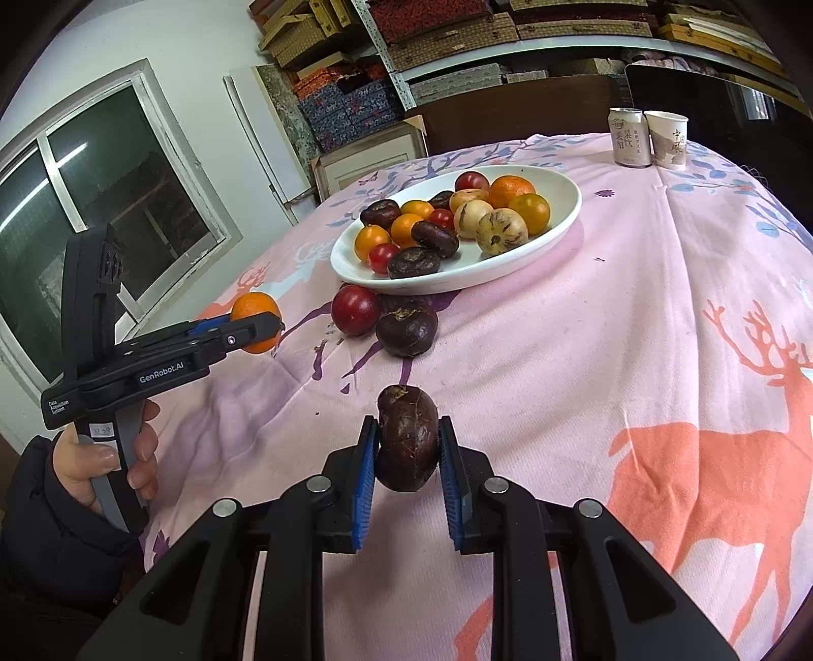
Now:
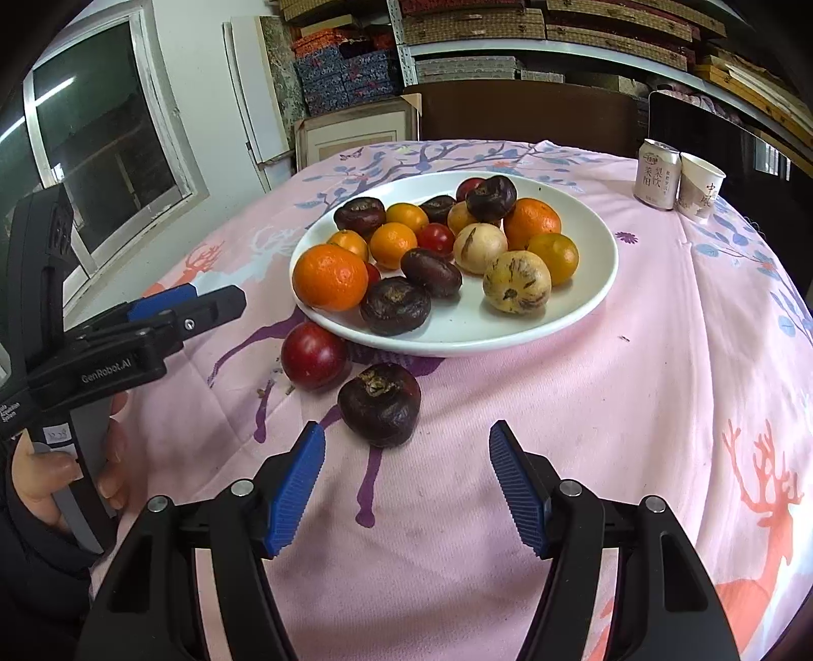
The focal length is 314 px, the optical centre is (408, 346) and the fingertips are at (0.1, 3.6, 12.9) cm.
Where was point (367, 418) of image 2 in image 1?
[397, 334]
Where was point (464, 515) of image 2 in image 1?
[478, 390]
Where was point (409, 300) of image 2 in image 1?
[423, 257]
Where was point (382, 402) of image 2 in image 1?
[407, 320]
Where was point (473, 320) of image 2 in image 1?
[472, 263]
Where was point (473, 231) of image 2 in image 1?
[465, 206]
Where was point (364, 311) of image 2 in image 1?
[391, 271]
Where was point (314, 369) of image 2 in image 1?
[357, 314]
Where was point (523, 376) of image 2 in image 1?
[517, 296]
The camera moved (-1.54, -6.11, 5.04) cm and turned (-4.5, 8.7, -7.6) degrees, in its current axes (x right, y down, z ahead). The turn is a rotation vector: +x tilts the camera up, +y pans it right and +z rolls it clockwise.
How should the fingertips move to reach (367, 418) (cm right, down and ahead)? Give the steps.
Match in image 1: (397, 334)
Lens distortion: small
With the camera's turn undone = (397, 334) rotated by (4.5, -8.7, 7.6) degrees = (352, 304)
Shift in y = 304 - 418 = -114 px
Pixels from centre = 304 - 346 = -42 px
Depth = (focal length * move down - pixels from centre * move ahead) / shift = (314 * (-6.11) - (-42) * 5.04) / (-114) = (-1918.54 - (-211.68)) / (-114) = -1706.86 / (-114) = 15.0 cm
Right of the camera = (x - centre x) * depth / focal length = (367 - 408) * 15.0 / 314 = -2.0 cm
Down from the camera = (y - centre y) * depth / focal length = (418 - 346) * 15.0 / 314 = 3.4 cm
From the fingertips = (right, down, depth) - fingertips = (-2.0, 3.4, 15.0) - (0.1, 3.6, 12.9) = (-2.1, -0.2, 2.1) cm
If I closed now, would that point be between the fingertips? no
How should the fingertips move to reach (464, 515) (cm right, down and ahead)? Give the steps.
Match in image 1: (478, 390)
Lens distortion: too large to triangulate
Depth by eye: about 12.3 cm
Right of the camera: about 2.5 cm
Down from the camera: about 7.5 cm
From the fingertips = (right, down, depth) - fingertips = (2.5, 7.5, 12.3) - (0.1, 3.6, 12.9) = (2.4, 3.9, -0.6) cm
If I closed now, would that point be between the fingertips? no
